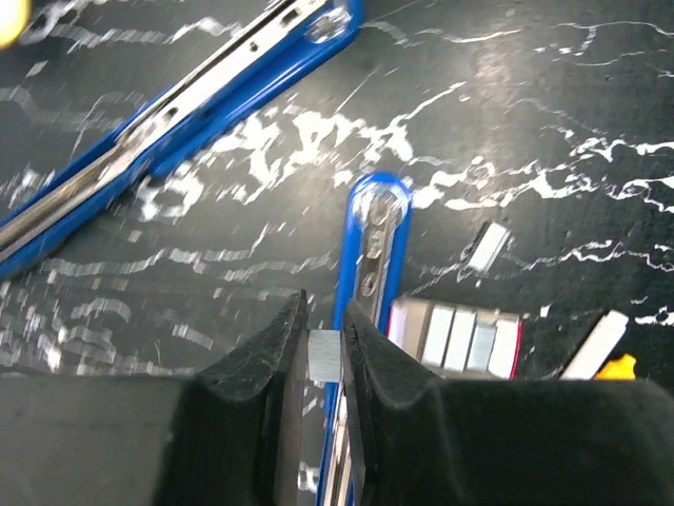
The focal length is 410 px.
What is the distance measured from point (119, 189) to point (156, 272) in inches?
2.20

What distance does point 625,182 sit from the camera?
0.755 ft

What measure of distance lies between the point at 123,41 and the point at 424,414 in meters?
0.281

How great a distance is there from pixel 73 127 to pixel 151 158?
6.7 centimetres

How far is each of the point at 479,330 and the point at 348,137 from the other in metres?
0.136

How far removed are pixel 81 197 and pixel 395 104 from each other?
0.612 ft

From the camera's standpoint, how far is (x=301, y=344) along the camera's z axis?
0.106m

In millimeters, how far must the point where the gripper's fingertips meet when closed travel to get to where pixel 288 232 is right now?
109

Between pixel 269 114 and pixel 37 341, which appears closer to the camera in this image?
pixel 269 114

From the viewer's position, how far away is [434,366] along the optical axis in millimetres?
247

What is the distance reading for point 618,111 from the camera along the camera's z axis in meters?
0.225

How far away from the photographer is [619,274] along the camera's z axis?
0.238 meters

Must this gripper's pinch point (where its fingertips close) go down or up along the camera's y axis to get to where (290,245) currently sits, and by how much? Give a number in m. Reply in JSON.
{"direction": "up", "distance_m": 0.025}

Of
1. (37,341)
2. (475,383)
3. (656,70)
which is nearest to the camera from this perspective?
(475,383)

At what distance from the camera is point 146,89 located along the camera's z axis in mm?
244

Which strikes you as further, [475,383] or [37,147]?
[37,147]

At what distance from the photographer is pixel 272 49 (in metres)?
0.210

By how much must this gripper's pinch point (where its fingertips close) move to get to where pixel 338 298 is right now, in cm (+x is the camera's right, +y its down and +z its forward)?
(0.8, 0.7, 10.3)

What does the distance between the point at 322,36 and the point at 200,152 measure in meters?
0.096

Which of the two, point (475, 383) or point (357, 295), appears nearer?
point (475, 383)

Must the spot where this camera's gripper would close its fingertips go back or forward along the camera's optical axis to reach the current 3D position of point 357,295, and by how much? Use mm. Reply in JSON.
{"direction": "forward", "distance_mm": 100}

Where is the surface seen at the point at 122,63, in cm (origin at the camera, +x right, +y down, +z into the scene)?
(-12.3, -11.4, 24.3)

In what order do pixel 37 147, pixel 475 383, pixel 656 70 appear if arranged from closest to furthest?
1. pixel 475 383
2. pixel 656 70
3. pixel 37 147

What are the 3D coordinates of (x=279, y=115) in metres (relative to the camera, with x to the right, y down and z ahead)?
(-0.029, -0.082, 0.240)

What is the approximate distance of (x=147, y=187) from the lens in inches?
9.98

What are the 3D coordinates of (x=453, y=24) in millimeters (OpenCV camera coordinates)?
(68, -127, 225)

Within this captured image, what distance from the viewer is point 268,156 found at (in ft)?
0.803
